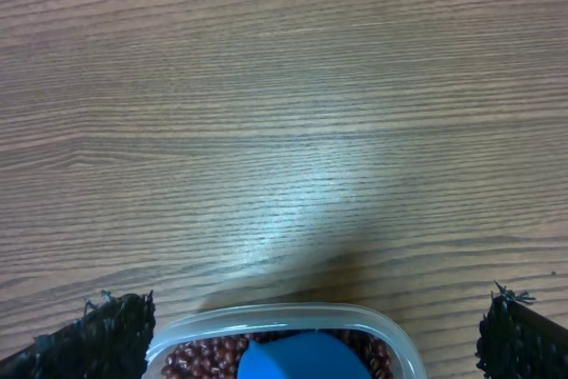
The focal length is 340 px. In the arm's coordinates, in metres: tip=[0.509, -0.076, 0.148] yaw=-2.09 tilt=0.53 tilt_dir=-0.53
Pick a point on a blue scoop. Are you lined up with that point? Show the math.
Blue scoop: at (309, 356)
Going straight down, the gripper lands at: (322, 257)
Offset right in the image ≈ -0.006 m
Offset up in the image ≈ -0.040 m
Image right, in the arm's axes = (cos(yaw), sin(yaw)) = (cos(-2.09), sin(-2.09)) = (-0.496, -0.868)
Image up, in the arm's axes = (-sin(yaw), cos(yaw)) = (0.868, -0.496)
Move = offset right * image right + offset up * image up = -0.006 * (-0.496, -0.868) + (-0.040) * (0.868, -0.496) = (-0.032, 0.025) m
Goal = tip + move = (0.509, -0.076) + (-0.032, 0.025) = (0.477, -0.051) m
Length of the move = sqrt((-0.032)^2 + 0.025^2) = 0.041 m
Lined up (within 0.02 m)? 0.041 >= 0.02, so no
